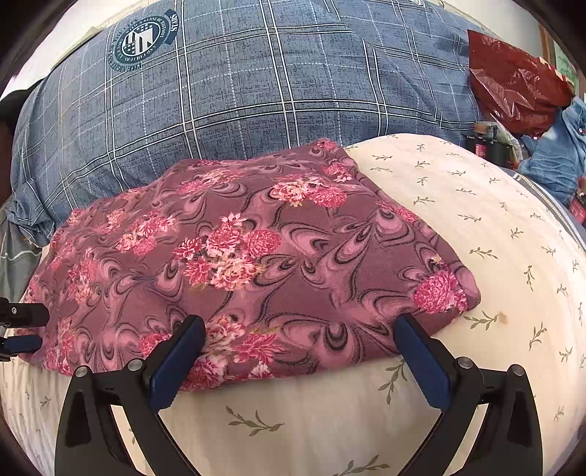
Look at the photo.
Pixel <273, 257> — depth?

About 5.5 in

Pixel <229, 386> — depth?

About 3.8 in

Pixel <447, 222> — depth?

About 6.2 in

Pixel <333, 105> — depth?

About 12.4 in

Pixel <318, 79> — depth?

About 11.6 in

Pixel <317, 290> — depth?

About 4.7 in

